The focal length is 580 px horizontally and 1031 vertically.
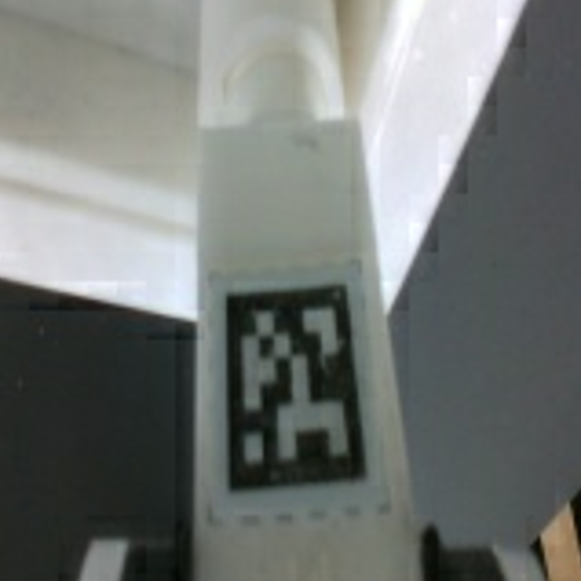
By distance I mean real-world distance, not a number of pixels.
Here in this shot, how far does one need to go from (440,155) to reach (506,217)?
66 mm

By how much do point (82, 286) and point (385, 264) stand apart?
8.5cm

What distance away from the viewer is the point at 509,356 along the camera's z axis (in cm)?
23.7

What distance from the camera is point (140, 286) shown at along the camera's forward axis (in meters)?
0.16

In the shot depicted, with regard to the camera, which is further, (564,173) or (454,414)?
(454,414)

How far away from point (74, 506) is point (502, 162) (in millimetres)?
211

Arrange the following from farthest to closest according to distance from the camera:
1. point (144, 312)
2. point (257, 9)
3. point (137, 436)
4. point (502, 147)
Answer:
point (137, 436), point (144, 312), point (502, 147), point (257, 9)

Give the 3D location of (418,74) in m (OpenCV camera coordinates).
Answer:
(0.029, -0.028, 0.132)

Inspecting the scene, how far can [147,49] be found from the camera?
15.8cm

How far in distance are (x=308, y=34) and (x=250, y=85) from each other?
0.02 metres

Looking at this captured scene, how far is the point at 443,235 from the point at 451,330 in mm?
34

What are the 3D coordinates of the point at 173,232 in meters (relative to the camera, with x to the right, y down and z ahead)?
(-0.031, -0.009, 0.153)

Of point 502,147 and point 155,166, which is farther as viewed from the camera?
point 502,147

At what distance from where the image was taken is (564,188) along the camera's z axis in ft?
0.64

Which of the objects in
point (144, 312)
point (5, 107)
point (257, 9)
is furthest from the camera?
point (144, 312)

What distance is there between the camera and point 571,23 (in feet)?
0.54

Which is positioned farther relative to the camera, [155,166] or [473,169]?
[473,169]

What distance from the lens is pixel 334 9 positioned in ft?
0.46

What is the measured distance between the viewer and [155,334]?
0.22 m

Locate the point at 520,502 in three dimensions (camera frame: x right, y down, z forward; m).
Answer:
(0.117, 0.060, 0.300)

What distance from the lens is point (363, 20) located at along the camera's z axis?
0.449 feet

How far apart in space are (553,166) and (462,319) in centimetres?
5.0

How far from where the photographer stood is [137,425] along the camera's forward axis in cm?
24.8
